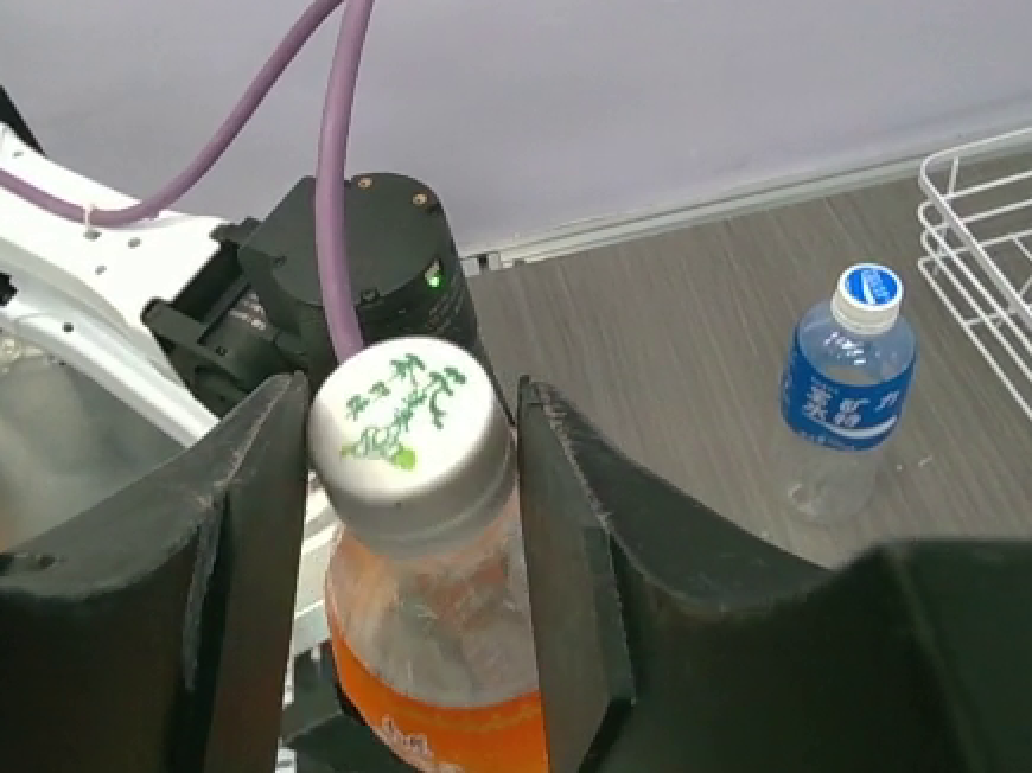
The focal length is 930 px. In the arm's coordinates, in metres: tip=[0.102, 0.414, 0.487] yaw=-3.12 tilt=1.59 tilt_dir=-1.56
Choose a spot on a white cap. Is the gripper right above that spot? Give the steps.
White cap: at (409, 430)
Where the gripper would land: (413, 400)
Error right in the image ≈ 0.001 m
Error up in the image ≈ -0.011 m
Image right, in the arm's axes = (cos(yaw), sin(yaw)) = (cos(-3.12), sin(-3.12)) = (-1.000, -0.022)
Image up, in the arm's axes = (-sin(yaw), cos(yaw)) = (0.022, -1.000)
Move = error right × image right + error up × image up = 0.001 × (-1.000, -0.022) + (-0.011) × (0.022, -1.000) = (-0.001, 0.011) m
New position = tip + move = (0.102, 0.414) + (-0.001, 0.011) = (0.101, 0.425) m
Distance to move = √((-0.001)² + 0.011²) = 0.011 m
Lined up (within 0.02 m)? 0.011 < 0.02, so yes
